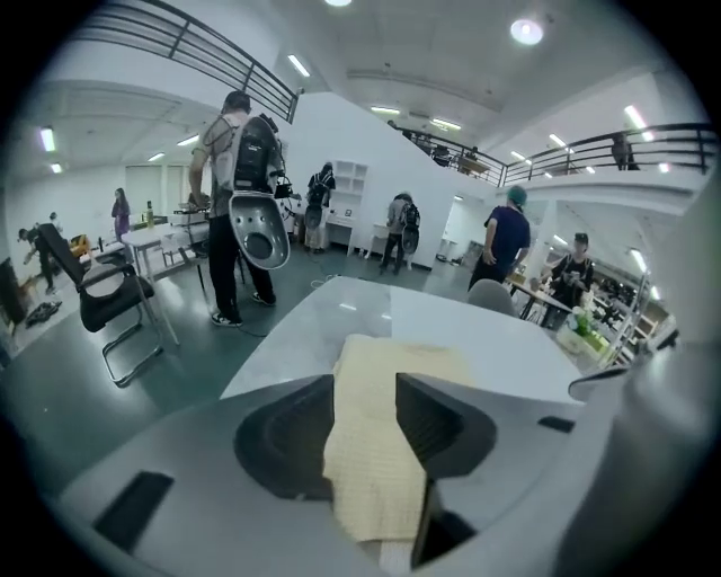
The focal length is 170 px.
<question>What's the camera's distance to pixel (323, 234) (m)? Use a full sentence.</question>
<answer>The z-distance from the camera to pixel (323, 234) is 3.30m.</answer>
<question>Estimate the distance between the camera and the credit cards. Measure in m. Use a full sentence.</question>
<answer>No credit cards in view, so I can't say.</answer>
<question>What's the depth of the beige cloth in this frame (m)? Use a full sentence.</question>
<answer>From the look of it, the beige cloth is 0.26m from the camera.</answer>
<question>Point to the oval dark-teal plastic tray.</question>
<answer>I can't see the oval dark-teal plastic tray here.</answer>
